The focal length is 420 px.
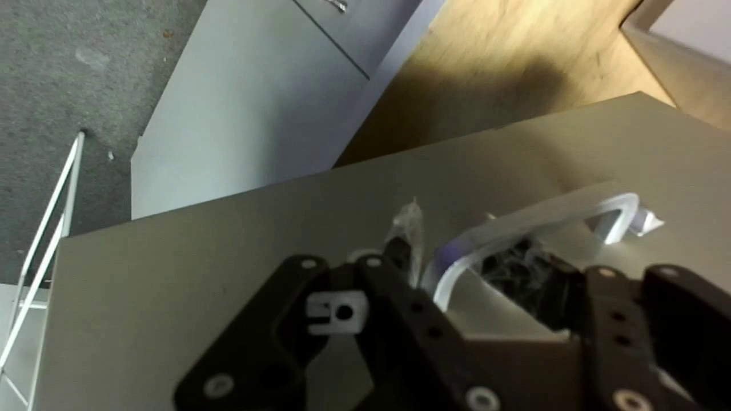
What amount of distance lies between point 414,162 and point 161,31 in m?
1.095

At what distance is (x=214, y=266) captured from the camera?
17.4 cm

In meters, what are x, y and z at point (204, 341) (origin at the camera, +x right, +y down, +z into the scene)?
(-0.058, 0.048, 0.148)

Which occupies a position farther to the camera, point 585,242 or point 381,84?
point 381,84

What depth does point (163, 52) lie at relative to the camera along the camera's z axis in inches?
43.12

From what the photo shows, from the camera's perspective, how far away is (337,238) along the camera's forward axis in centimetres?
18.3

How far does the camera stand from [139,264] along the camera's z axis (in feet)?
0.571

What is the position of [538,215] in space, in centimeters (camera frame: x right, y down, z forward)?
(5.7, 0.3, 14.1)

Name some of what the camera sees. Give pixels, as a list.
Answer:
- white rail [49, 246]

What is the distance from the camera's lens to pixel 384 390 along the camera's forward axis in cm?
8.1

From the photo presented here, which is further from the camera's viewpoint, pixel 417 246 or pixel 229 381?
pixel 417 246

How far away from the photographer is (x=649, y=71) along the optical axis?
1.458 ft

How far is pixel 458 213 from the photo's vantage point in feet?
0.612

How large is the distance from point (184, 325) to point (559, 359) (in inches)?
4.94

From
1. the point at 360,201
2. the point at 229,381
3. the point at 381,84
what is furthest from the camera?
the point at 381,84

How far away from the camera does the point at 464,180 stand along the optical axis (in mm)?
204

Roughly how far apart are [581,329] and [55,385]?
0.515ft

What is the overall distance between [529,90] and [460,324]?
1.013 feet
